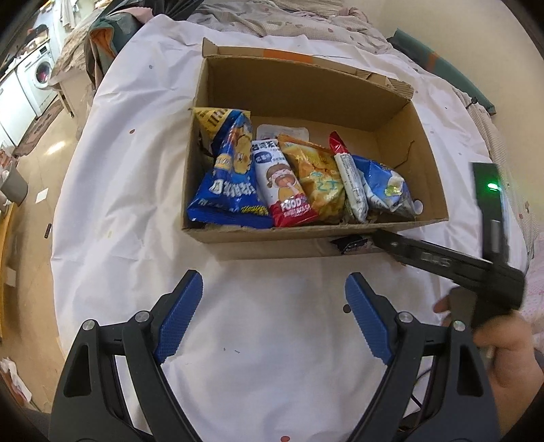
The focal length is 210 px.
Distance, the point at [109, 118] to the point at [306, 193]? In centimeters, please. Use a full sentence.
The distance of the point at [109, 118] from the point at [306, 193] is about 32.5 centimeters.
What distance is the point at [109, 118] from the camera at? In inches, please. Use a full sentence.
The point at [109, 118] is at a depth of 9.0 inches.
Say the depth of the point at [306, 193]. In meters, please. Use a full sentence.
The point at [306, 193] is at a depth of 0.199 meters.
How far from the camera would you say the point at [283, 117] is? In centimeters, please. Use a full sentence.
The distance from the camera to the point at [283, 117] is 27.7 centimeters.
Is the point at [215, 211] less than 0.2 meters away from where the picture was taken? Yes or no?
Yes.
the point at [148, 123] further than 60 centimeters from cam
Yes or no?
No.
